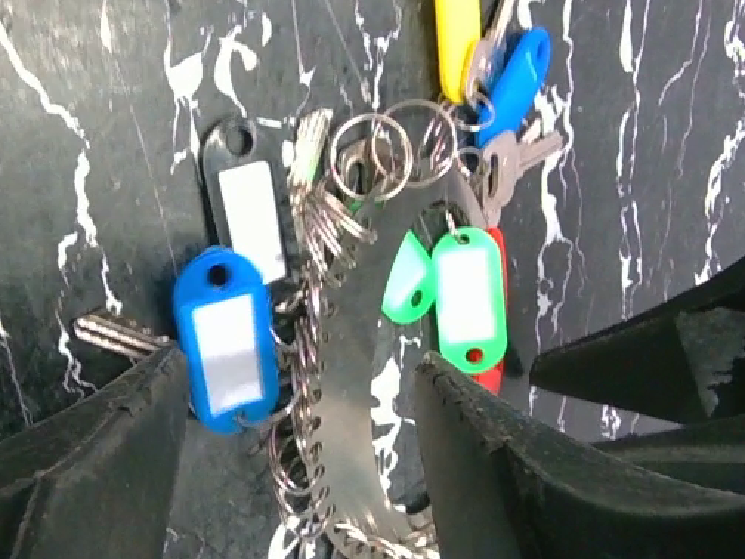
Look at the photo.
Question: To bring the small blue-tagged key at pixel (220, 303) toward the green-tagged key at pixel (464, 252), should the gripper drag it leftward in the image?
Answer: No

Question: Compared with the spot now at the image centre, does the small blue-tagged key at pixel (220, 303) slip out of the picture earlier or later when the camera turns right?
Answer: Earlier

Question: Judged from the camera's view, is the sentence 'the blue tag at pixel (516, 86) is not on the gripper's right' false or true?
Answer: False

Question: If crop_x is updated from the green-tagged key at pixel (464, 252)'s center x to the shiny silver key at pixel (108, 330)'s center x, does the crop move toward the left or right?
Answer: Left

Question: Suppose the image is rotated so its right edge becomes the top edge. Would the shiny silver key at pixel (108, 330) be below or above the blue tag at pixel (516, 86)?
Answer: Below

